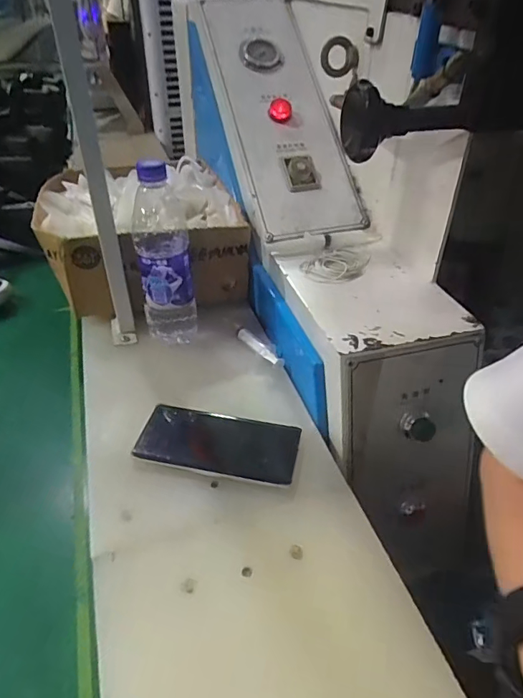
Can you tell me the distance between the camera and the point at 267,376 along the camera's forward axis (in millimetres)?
577

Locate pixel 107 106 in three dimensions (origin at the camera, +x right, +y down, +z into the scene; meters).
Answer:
(-0.539, -0.851, 1.708)

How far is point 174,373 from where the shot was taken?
57.6cm

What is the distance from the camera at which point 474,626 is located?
1.787 feet

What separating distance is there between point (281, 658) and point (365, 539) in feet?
0.375

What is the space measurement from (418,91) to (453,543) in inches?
18.70

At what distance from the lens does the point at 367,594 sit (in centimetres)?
39.7

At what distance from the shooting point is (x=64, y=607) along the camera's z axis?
423 mm

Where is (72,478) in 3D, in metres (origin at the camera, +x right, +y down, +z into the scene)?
(-0.202, 0.139, 0.522)

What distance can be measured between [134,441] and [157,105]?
127.0 centimetres

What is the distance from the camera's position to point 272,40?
2.487 feet

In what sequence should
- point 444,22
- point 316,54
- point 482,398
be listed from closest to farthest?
point 482,398
point 444,22
point 316,54

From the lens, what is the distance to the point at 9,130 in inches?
52.43

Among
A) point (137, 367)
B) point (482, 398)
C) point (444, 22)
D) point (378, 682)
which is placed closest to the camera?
point (482, 398)

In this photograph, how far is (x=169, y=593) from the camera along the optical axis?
1.275 feet

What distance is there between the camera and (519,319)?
0.829 meters

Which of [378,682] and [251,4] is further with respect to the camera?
[251,4]

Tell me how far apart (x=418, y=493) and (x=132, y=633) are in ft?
1.065

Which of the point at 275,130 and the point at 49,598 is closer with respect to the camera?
the point at 49,598

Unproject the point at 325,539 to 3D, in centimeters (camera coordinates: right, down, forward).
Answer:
(5.5, 16.4, 41.9)

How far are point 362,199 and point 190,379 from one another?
0.355 meters

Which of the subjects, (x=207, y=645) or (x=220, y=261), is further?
(x=220, y=261)

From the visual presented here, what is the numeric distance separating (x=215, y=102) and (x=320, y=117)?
182 mm
